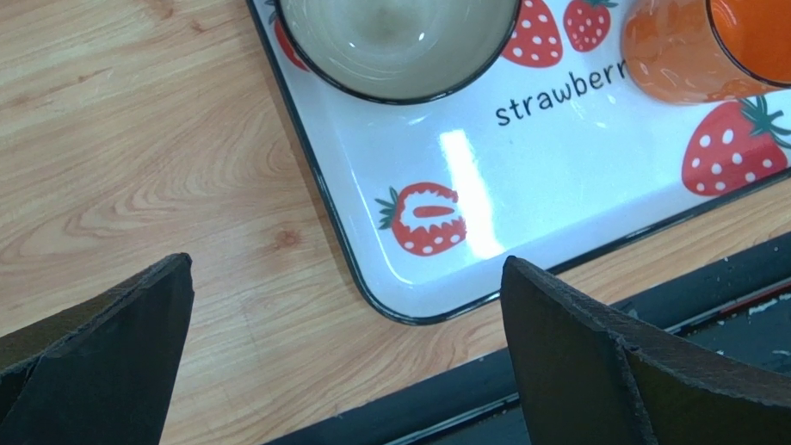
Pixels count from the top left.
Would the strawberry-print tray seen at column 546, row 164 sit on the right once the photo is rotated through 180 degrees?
no
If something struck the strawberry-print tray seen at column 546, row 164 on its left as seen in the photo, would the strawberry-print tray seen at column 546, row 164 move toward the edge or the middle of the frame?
the edge
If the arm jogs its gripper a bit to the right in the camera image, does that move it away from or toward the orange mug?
toward
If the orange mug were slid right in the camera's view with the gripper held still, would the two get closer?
no
